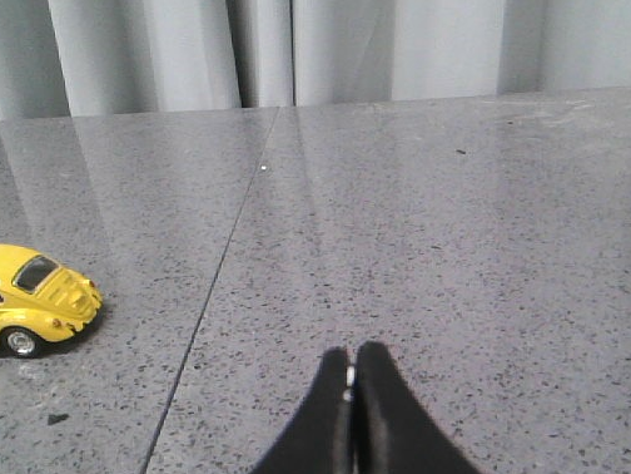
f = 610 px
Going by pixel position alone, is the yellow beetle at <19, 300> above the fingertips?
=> yes
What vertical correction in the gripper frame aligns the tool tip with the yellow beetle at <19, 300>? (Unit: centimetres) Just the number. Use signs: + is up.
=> -5.6
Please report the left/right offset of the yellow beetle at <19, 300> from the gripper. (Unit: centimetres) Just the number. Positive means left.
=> +14.9
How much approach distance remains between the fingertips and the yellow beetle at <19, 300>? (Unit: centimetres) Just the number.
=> 14.4
